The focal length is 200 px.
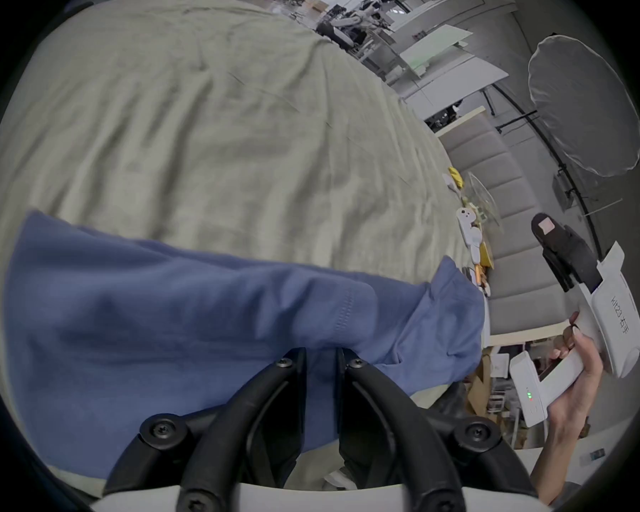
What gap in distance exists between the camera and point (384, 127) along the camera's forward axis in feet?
1.199

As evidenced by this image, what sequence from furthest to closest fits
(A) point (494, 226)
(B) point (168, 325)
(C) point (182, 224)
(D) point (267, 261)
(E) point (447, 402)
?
(A) point (494, 226)
(E) point (447, 402)
(D) point (267, 261)
(C) point (182, 224)
(B) point (168, 325)

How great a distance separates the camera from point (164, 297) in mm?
75

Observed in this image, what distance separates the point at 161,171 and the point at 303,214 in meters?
0.109

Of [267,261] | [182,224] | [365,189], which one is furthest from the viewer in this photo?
[365,189]

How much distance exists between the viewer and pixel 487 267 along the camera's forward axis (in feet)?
2.157

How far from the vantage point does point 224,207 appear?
0.118m

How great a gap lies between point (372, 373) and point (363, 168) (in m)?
0.237

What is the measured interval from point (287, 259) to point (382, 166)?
0.234 m

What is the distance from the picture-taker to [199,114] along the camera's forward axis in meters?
0.119

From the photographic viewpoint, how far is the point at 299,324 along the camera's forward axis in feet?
0.375

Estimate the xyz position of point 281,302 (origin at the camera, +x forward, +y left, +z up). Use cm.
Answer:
(10.9, 2.1, -2.6)

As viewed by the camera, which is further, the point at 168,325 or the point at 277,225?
the point at 277,225

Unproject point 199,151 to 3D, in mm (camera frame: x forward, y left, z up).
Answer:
(114, 84, 74)

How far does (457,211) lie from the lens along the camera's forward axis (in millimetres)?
579

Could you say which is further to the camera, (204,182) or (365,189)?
(365,189)

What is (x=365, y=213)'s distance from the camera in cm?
21.4

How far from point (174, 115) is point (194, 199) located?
8.2 cm

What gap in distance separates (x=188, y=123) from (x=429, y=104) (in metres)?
3.202

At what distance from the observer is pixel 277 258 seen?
5.22 inches

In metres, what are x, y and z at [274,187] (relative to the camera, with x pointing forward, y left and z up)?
(0.147, 0.035, 0.052)

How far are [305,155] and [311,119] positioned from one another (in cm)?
7.2
